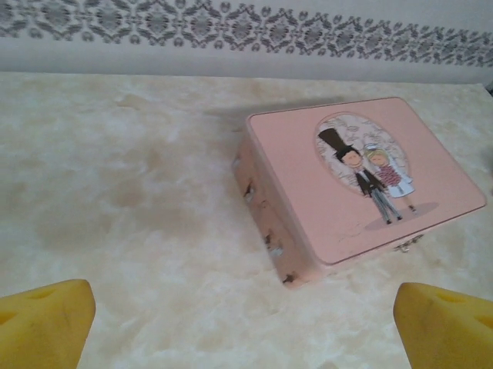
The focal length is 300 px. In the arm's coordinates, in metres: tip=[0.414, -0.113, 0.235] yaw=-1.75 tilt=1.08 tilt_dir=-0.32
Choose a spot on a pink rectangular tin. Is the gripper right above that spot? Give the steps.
Pink rectangular tin: pixel (362, 185)
Going straight down, the gripper lands at: (180, 360)
Gap right in the image ~ 0.158 m
Gap up in the image ~ 0.154 m
Image right, in the arm's axes = (cos(yaw), sin(yaw)) = (cos(-1.75), sin(-1.75)) = (-0.178, -0.984)
Image up, in the arm's axes = (-sin(yaw), cos(yaw)) = (0.984, -0.178)
Move = gap right * image right + gap up * image up = 0.158 * (-0.178, -0.984) + 0.154 * (0.984, -0.178) = (0.123, -0.183) m
New position = tip + move = (0.414, -0.113) + (0.123, -0.183) = (0.537, -0.296) m
Length of the move = sqrt(0.123**2 + (-0.183)**2) = 0.220 m
Lined up (within 0.02 m)? 0.220 >= 0.02, so no
